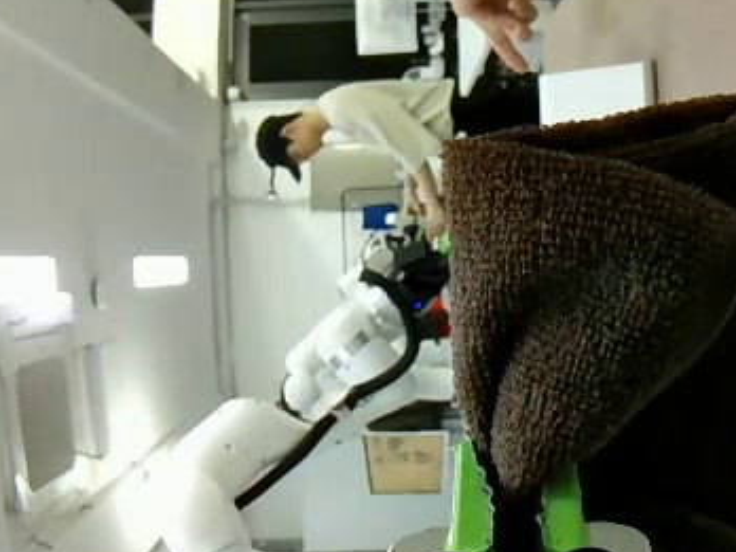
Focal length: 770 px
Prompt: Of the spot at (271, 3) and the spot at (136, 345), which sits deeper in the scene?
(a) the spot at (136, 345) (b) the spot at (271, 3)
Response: b

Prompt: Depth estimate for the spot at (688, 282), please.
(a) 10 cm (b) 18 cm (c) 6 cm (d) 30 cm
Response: a

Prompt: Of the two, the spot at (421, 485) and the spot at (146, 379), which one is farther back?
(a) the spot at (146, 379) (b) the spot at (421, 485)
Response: a

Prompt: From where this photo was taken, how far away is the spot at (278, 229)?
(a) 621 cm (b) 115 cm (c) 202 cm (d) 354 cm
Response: a

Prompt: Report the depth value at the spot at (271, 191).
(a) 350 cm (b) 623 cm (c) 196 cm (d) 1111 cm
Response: b

